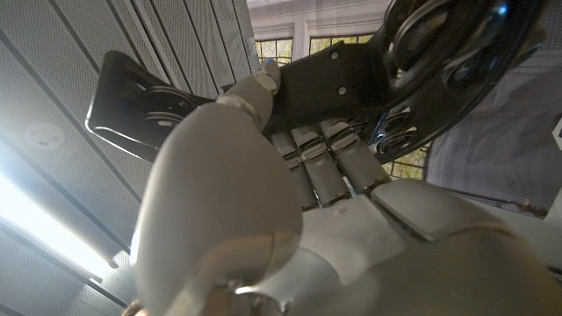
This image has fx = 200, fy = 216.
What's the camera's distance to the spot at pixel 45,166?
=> 85.3 cm
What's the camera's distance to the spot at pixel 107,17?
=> 90.9 cm
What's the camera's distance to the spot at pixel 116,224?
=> 112.9 cm
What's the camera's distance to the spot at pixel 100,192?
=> 103.7 cm
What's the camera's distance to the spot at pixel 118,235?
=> 115.7 cm
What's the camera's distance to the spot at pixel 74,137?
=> 90.6 cm
